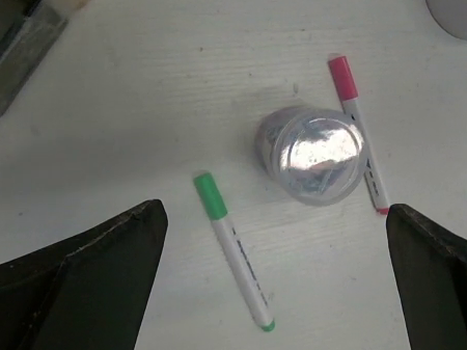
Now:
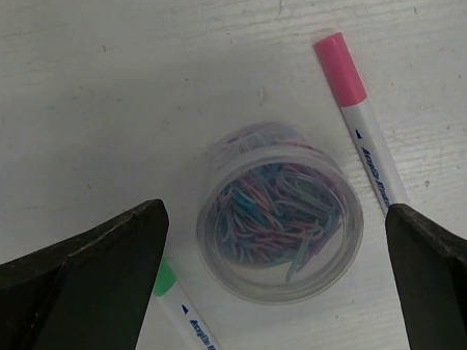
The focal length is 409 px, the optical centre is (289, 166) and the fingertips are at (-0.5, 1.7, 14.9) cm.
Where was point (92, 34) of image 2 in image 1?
[195, 39]
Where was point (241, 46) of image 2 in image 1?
[285, 57]
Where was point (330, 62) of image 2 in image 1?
[338, 73]
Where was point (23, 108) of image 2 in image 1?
[140, 81]
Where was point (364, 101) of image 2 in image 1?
[357, 98]
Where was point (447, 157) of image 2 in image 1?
[401, 139]
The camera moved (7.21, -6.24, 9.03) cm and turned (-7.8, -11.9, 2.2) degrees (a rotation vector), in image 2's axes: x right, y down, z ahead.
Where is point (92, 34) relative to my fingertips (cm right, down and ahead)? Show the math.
Same point in image 1: (195, 39)
Lens distortion: small
Without the rotation = (195, 39) rotated by (7.8, 11.9, -2.2) degrees = (273, -19)
Disparity in x = 273 - 92 = 181 px
Pixels from centre = 273 - 289 = -16 px
Depth = (focal length * move right - pixels from centre * move ahead) / disparity = (409 * 7.21 - (-16) * 9.03) / 181 = (2948.89 - (-144.48)) / 181 = 3093.37 / 181 = 17.1 cm
Right of the camera = (x - centre x) * depth / focal length = (92 - 289) * 17.1 / 409 = -8.2 cm
Down from the camera = (y - centre y) * depth / focal length = (34 - 166) * 17.1 / 409 = -5.5 cm
Offset = (right, down, depth) - fingertips = (-8.2, -5.5, 17.1) - (-0.5, 1.7, 14.9) = (-7.7, -7.2, 2.2) cm
Is that point where the fingertips would close? no
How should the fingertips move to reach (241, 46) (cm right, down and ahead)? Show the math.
Same point in image 1: (285, 57)
Lens distortion: small
Without the rotation = (285, 57) rotated by (7.8, 11.9, -2.2) degrees = (367, -10)
Disparity in x = 367 - 241 = 126 px
Pixels from centre = 367 - 289 = 78 px
Depth = (focal length * move right - pixels from centre * move ahead) / disparity = (409 * 7.21 - 78 * 9.03) / 126 = (2948.89 - 704.34) / 126 = 2244.55 / 126 = 17.8 cm
Right of the camera = (x - centre x) * depth / focal length = (241 - 289) * 17.8 / 409 = -2.1 cm
Down from the camera = (y - centre y) * depth / focal length = (46 - 166) * 17.8 / 409 = -5.2 cm
Offset = (right, down, depth) - fingertips = (-2.1, -5.2, 17.8) - (-0.5, 1.7, 14.9) = (-1.6, -6.9, 2.9) cm
Is that point where the fingertips would close? no
